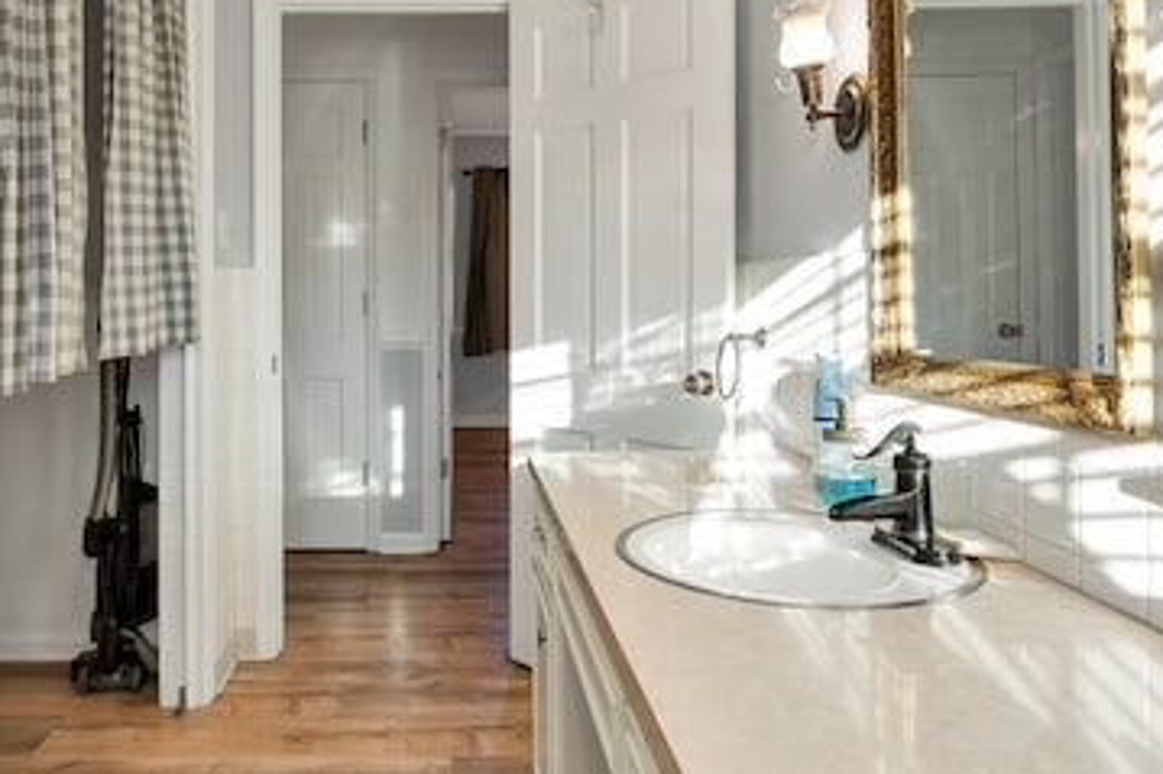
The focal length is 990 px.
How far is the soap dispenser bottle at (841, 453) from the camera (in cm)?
151.5
